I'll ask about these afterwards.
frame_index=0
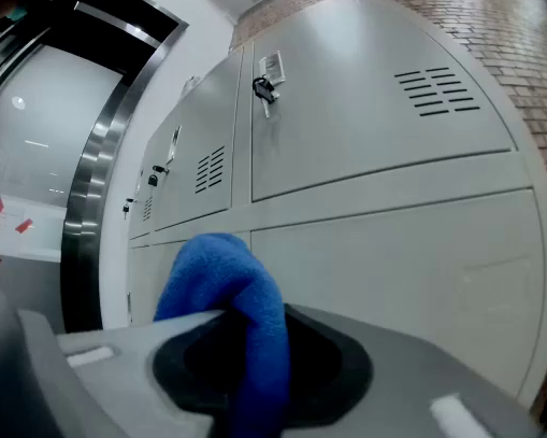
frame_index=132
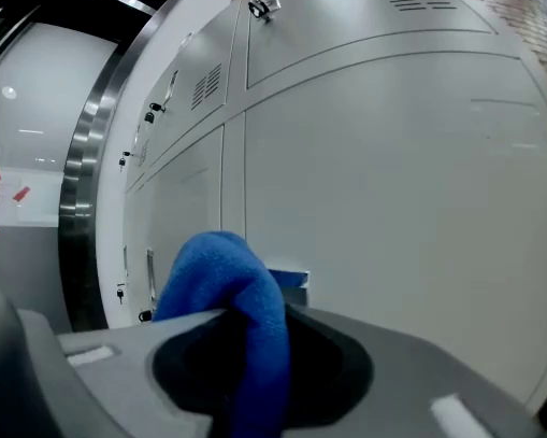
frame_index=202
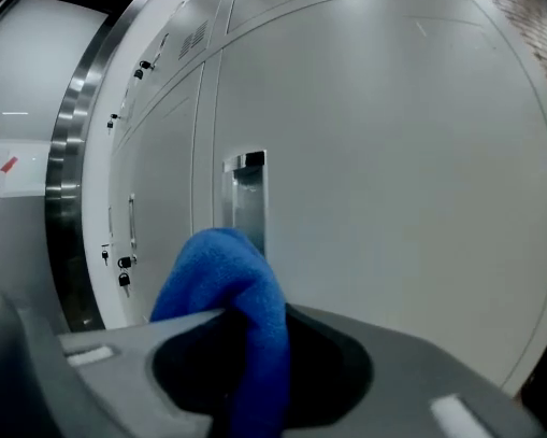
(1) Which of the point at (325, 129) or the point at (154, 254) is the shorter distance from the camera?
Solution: The point at (325, 129)
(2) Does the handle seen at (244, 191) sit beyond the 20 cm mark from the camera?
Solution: No
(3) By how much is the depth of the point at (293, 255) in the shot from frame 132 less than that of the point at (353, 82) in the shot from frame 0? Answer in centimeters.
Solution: 2.3 cm
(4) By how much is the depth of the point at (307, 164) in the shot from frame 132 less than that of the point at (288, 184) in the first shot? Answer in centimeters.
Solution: 4.5 cm
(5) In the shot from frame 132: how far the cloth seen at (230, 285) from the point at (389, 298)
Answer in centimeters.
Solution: Approx. 9.1 cm
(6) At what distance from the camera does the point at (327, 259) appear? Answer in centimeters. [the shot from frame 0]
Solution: Approx. 12.3 cm
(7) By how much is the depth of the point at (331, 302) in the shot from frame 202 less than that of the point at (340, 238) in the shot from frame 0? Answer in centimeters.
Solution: 3.0 cm
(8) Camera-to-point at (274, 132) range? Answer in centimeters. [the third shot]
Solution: Approx. 10.6 cm
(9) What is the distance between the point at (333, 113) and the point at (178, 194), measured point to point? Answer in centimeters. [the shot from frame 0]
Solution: Approx. 27.9 cm
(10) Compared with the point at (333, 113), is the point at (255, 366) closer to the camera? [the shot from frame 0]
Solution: Yes
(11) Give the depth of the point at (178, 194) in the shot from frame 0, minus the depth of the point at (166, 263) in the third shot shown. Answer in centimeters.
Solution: 8.8 cm
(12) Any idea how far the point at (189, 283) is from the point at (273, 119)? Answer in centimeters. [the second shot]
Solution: Approx. 13.8 cm
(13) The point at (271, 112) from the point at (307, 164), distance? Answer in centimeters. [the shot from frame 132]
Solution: Approx. 6.4 cm
